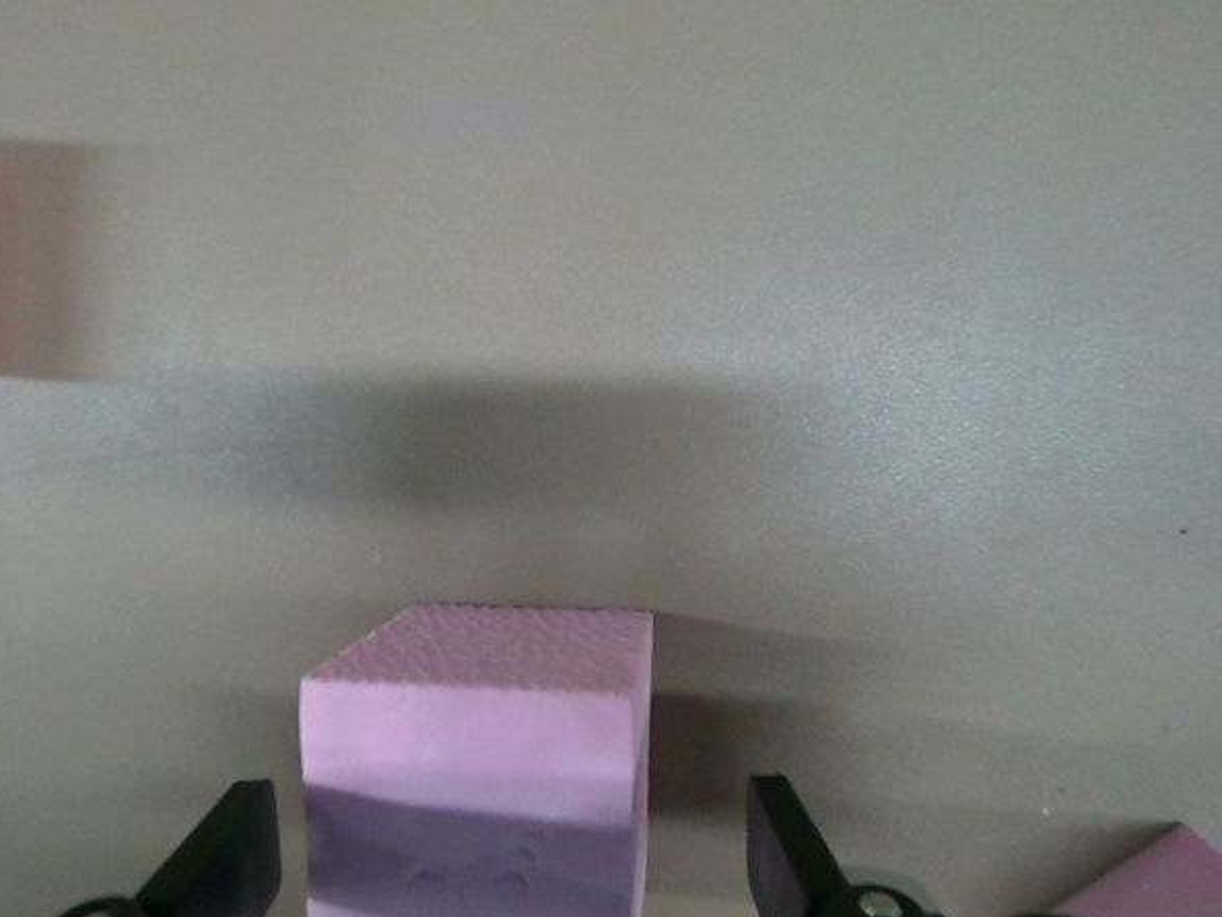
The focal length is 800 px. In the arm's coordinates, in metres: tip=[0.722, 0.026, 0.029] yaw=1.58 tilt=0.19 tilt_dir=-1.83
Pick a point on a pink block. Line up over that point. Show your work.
Pink block: pixel (477, 736)
Going straight down, the gripper lands at: (514, 788)
Offset right in the picture: about 0.002 m
Offset up in the picture: about 0.022 m
Picture right, in the arm's axes = (cos(yaw), sin(yaw)) = (cos(1.58), sin(1.58)) = (-0.009, 1.000)
Picture up, in the arm's axes = (-sin(yaw), cos(yaw)) = (-1.000, -0.009)
Move = offset right * picture right + offset up * picture up = 0.002 * (-0.009, 1.000) + 0.022 * (-1.000, -0.009) = (-0.022, 0.002) m
New position = tip + move = (0.722, 0.026) + (-0.022, 0.002) = (0.700, 0.028) m
Distance to move = sqrt((-0.022)^2 + 0.002^2) = 0.022 m
Lined up to begin with (within 0.02 m)? 0.022 >= 0.02, so no
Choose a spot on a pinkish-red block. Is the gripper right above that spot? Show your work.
Pinkish-red block: pixel (1161, 901)
Going straight down, the gripper lands at: (514, 788)
Offset right in the picture: about 0.131 m
Offset up in the picture: about -0.024 m
Picture right, in the arm's axes = (cos(yaw), sin(yaw)) = (cos(1.58), sin(1.58)) = (-0.009, 1.000)
Picture up, in the arm's axes = (-sin(yaw), cos(yaw)) = (-1.000, -0.009)
Move = offset right * picture right + offset up * picture up = 0.131 * (-0.009, 1.000) + (-0.024) * (-1.000, -0.009) = (0.023, 0.131) m
New position = tip + move = (0.722, 0.026) + (0.023, 0.131) = (0.745, 0.157) m
Distance to move = sqrt(0.023^2 + 0.131^2) = 0.133 m
Lined up (within 0.02 m)? 0.133 >= 0.02, so no
